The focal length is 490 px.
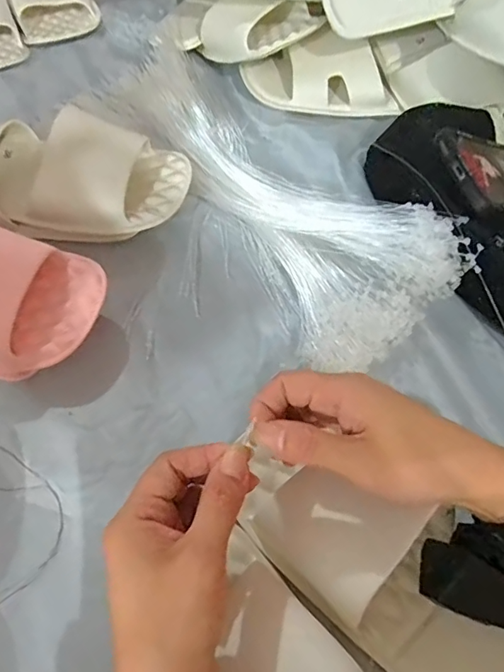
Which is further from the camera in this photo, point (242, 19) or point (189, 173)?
point (242, 19)

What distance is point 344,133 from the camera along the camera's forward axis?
0.500 m

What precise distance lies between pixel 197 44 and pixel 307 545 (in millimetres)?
546

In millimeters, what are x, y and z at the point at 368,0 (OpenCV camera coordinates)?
(110, -315, 457)

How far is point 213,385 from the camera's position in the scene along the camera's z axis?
36.6 cm

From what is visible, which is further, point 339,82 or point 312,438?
point 339,82

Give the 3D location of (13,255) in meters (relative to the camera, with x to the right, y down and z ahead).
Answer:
(-0.171, -0.057, 0.348)

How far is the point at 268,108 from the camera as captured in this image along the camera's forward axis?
1.734ft

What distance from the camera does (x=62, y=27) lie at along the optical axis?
58.8cm

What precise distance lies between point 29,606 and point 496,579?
0.262 metres

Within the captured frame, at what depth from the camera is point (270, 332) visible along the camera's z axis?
15.34 inches

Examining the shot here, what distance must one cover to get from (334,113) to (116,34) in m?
0.305

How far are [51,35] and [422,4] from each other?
0.423m

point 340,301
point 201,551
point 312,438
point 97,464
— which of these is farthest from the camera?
point 340,301

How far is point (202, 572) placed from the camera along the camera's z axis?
0.206m

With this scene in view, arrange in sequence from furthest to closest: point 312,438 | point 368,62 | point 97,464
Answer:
point 368,62
point 97,464
point 312,438

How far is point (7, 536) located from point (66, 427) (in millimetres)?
77

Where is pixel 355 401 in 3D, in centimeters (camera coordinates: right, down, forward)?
(5.1, 3.2, 24.3)

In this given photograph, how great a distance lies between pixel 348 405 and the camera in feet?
0.796

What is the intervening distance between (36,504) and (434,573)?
0.808 feet

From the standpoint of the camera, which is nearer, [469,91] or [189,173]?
[189,173]

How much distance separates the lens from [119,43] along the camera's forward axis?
597 mm

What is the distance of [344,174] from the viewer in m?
0.465
